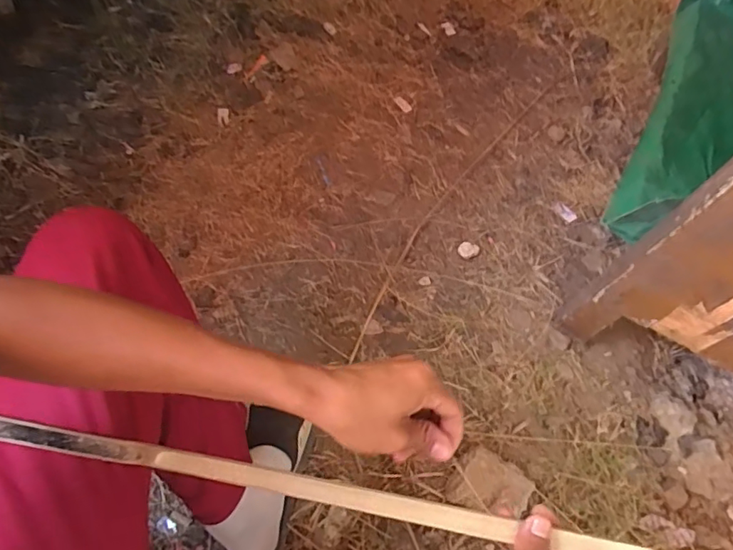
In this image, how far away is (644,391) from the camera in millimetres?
867

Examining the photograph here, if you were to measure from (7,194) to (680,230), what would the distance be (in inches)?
42.54

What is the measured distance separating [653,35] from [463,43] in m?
0.44

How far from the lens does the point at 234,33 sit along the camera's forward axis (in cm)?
118.5

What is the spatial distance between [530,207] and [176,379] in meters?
0.80

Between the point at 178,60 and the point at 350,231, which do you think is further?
the point at 178,60

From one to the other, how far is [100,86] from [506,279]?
35.87 inches

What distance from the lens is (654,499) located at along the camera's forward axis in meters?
0.73

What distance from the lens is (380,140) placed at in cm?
109.1

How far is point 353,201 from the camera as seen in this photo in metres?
1.01

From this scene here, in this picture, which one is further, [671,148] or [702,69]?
[702,69]

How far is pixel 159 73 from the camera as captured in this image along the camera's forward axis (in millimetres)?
1127

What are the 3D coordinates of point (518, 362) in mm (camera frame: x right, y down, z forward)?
(241, 139, 842)

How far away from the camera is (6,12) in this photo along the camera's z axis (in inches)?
44.34

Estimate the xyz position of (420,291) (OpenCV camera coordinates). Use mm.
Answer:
(94, 28, 920)

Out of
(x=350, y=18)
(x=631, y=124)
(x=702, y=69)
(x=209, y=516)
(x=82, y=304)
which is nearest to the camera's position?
(x=82, y=304)

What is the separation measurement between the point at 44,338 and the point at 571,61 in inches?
47.87

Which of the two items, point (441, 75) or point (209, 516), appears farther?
point (441, 75)

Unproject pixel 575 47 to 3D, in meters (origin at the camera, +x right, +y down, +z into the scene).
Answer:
(0.483, -0.526, 1.227)

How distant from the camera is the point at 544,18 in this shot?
124.4cm

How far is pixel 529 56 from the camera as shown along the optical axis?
47.49 inches

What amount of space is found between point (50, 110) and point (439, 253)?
823 mm

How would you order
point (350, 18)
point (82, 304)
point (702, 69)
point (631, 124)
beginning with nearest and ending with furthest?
point (82, 304)
point (702, 69)
point (631, 124)
point (350, 18)
